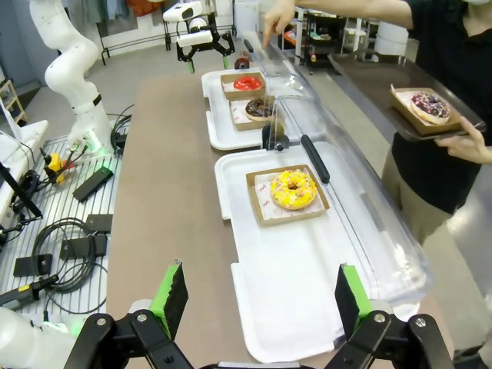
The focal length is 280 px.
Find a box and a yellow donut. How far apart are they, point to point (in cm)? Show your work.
Box: pixel (297, 215), depth ≈ 52.7 cm
Yellow donut: pixel (293, 188), depth ≈ 57.1 cm
Difference across the image ≈ 5.2 cm
Depth difference = 57.1 - 52.7 = 4.4 cm
Distance = √(difference across the image² + depth difference²) = √(5.2² + 4.4²) = 6.8 cm
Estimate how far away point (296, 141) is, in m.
0.680
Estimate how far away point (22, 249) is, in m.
0.663
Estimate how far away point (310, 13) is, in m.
2.591
